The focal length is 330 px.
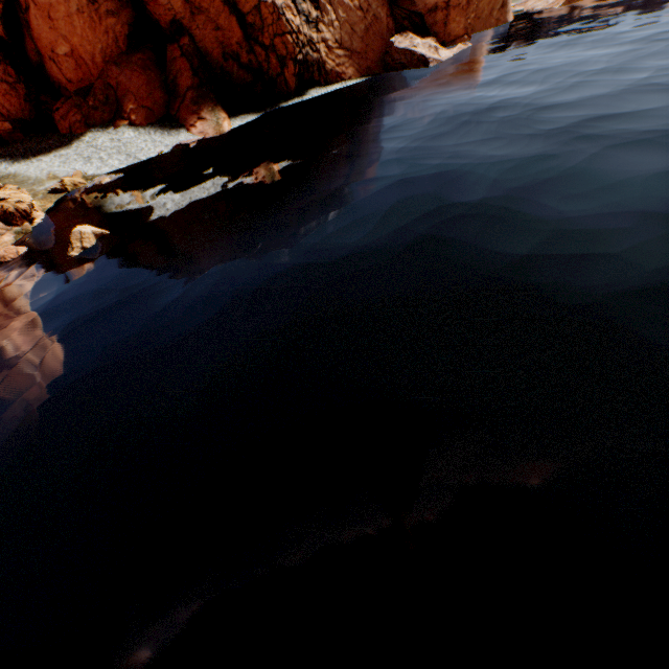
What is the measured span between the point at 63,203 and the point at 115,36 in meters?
20.8

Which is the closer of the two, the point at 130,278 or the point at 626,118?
the point at 130,278

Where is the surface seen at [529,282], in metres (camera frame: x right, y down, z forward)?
(5.58, -1.48, 9.57)

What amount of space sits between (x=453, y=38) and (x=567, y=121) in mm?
34247

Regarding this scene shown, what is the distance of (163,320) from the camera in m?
11.8

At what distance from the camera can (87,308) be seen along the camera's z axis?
43.6 ft

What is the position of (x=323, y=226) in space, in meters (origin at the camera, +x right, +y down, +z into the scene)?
(-0.47, -4.65, 14.39)

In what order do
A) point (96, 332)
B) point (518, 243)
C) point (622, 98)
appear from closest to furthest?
point (518, 243) < point (96, 332) < point (622, 98)

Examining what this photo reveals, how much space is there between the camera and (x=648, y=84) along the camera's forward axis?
743 inches

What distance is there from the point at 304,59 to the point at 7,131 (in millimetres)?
30471

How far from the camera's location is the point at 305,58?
34656mm

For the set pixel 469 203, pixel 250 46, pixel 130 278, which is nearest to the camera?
pixel 469 203

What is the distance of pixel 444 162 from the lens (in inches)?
657

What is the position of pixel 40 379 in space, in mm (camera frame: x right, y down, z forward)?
(-9443, 1459, 10734)

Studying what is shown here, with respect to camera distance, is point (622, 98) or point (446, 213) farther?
point (622, 98)

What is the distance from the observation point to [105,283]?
14.5 metres

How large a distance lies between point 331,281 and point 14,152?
4165cm

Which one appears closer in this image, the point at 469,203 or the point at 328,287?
the point at 328,287

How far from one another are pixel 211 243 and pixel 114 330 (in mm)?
5757

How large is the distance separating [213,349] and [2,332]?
998 cm

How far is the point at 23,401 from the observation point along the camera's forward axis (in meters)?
10.1

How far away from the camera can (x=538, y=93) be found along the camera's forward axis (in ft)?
70.2

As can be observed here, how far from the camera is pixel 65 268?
1648 centimetres
